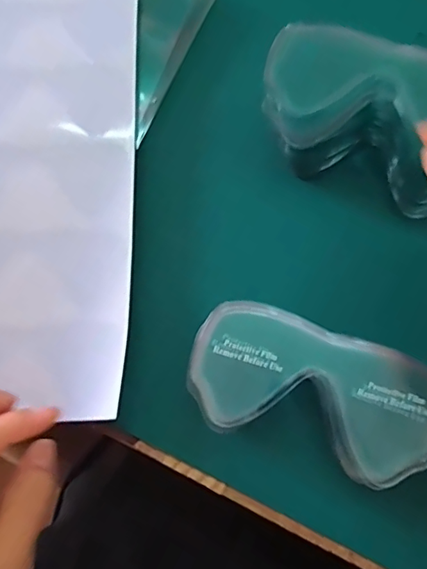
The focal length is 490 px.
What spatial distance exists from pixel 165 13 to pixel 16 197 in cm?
18.4

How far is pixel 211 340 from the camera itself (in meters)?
0.28

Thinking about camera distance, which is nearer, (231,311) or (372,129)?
(231,311)

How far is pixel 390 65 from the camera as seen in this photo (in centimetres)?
27.1

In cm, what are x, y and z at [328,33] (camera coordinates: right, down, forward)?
(6.9, -15.1, 27.7)

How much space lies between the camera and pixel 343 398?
0.27 metres

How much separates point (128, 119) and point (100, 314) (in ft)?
0.46

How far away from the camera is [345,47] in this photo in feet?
0.90

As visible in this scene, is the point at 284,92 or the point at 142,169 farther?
the point at 142,169

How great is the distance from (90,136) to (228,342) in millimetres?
183

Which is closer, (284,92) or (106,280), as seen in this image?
(284,92)

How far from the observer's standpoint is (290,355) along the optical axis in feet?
0.90

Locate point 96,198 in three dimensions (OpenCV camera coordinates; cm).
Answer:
(-7.9, -6.0, 34.1)

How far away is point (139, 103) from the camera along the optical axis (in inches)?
14.34

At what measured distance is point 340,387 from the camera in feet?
0.88

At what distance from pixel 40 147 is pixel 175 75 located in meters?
0.11

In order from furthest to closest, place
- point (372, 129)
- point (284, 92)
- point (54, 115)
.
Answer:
point (54, 115) > point (372, 129) > point (284, 92)

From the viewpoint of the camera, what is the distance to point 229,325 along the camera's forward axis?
285 mm

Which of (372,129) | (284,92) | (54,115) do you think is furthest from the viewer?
(54,115)

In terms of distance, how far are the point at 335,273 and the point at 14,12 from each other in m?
0.32

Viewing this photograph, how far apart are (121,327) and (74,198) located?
0.10 meters

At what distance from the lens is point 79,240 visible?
0.34m

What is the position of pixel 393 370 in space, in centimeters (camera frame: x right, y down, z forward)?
(10.0, 4.8, 26.7)
